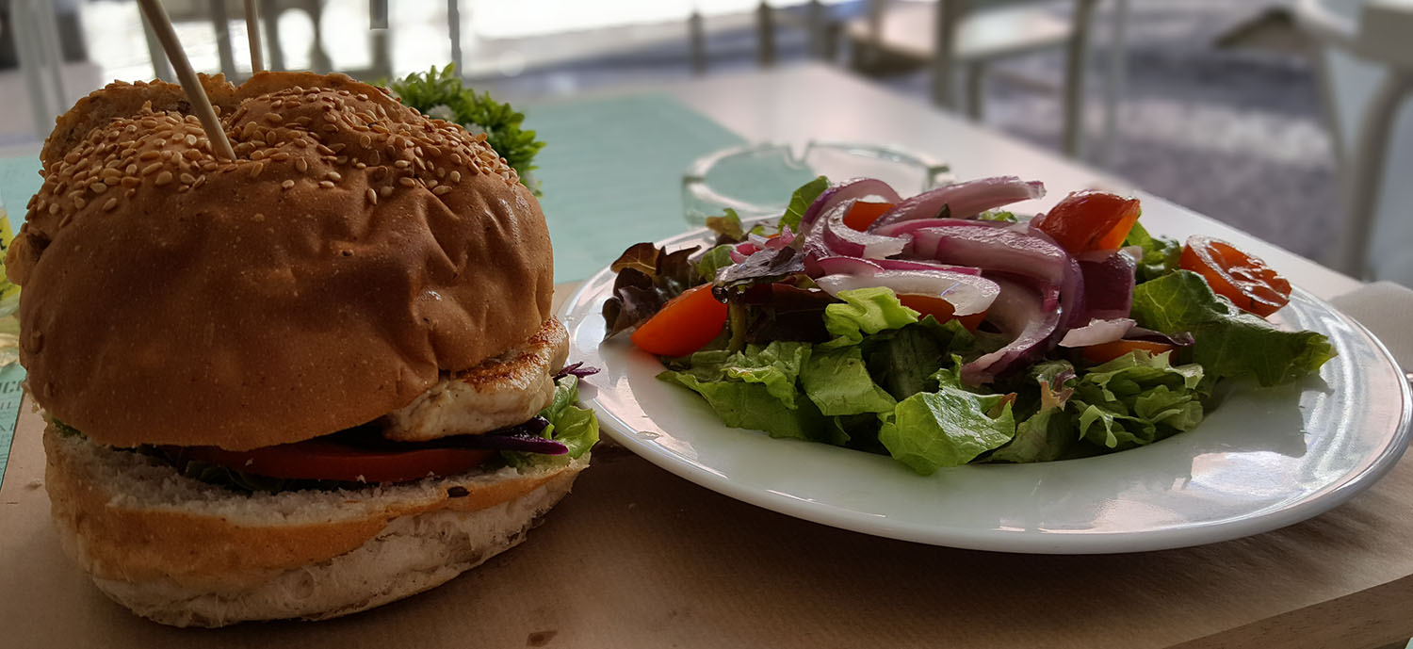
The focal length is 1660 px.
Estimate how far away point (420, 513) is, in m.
0.350
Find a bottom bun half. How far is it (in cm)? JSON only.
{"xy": [277, 536], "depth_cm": 33.6}
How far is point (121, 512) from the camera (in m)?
0.337
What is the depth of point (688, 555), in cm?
38.1
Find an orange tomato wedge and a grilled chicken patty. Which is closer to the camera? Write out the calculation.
Orange tomato wedge: pixel (1237, 274), depth ≈ 46.0 cm
Grilled chicken patty: pixel (486, 392), depth ≈ 35.0 cm
Compare the depths: 35.0 < 46.0
Answer: grilled chicken patty
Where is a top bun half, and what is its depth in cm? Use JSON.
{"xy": [266, 263], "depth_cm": 33.6}
